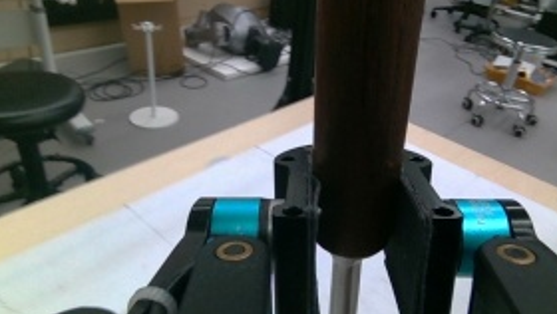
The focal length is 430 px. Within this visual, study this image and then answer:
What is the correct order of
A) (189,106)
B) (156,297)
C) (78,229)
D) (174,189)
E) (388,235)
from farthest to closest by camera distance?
(189,106) → (174,189) → (78,229) → (388,235) → (156,297)

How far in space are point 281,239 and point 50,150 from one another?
1850 millimetres

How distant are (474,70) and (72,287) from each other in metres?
3.11

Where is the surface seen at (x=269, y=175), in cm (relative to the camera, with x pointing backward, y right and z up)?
(-55.9, -1.1, -2.5)

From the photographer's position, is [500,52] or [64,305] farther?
[500,52]

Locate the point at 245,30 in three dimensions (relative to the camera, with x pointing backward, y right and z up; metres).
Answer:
(-2.564, -0.190, 0.741)

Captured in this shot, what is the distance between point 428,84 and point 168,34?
1563 mm

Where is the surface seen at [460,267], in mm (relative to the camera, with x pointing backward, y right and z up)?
(-78, 34, -21)

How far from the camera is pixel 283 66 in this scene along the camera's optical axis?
8.765ft

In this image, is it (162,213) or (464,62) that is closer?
(162,213)

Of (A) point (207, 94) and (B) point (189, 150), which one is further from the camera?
(A) point (207, 94)

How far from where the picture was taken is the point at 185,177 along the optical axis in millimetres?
555

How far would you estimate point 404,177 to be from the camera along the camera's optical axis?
0.304 feet

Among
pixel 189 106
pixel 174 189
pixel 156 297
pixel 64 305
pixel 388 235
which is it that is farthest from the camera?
pixel 189 106

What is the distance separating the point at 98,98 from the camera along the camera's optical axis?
6.926 feet

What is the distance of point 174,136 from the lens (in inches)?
73.75

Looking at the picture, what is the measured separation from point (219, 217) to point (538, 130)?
8.445 ft

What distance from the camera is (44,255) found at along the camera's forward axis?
0.42m

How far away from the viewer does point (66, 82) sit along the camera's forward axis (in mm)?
1218

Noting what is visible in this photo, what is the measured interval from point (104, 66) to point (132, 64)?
0.738 feet

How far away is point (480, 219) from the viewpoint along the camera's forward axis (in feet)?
0.26

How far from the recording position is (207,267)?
0.07m

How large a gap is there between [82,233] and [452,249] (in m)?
0.44
